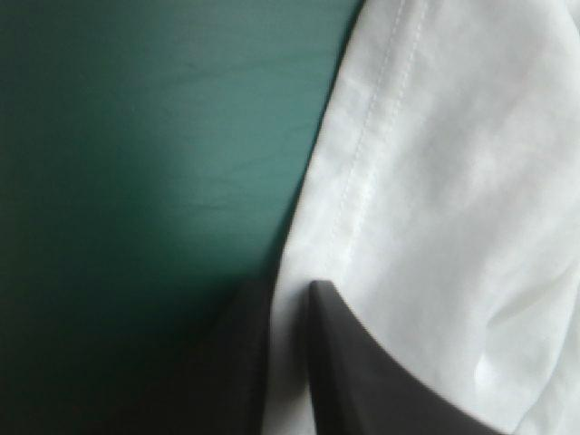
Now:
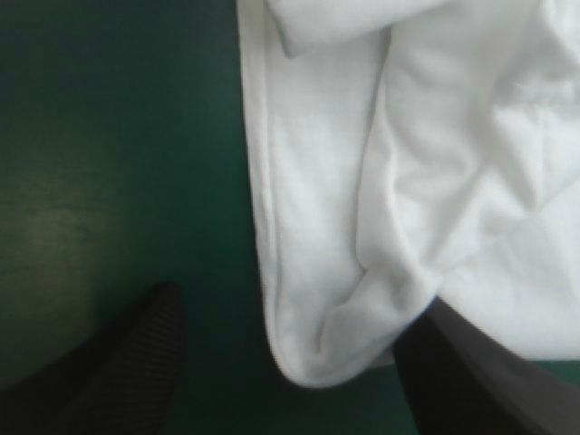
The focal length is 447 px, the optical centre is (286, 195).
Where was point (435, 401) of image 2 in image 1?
on the gripper
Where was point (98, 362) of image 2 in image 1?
on the gripper
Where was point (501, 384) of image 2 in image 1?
on the gripper
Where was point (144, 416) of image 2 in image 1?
on the gripper
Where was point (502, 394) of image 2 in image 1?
on the gripper
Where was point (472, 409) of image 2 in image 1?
on the gripper
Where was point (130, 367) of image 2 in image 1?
on the gripper
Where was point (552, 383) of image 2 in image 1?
on the gripper
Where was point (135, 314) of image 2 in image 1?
on the gripper
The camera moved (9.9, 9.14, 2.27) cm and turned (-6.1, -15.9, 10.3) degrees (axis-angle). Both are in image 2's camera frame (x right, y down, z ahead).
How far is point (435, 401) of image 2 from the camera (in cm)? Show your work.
Match in image 1: it moves with the camera, so can't triangulate
Depth: about 9.2 cm
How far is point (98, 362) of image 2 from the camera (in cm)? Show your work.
Match in image 1: it moves with the camera, so can't triangulate
Depth: about 7.9 cm
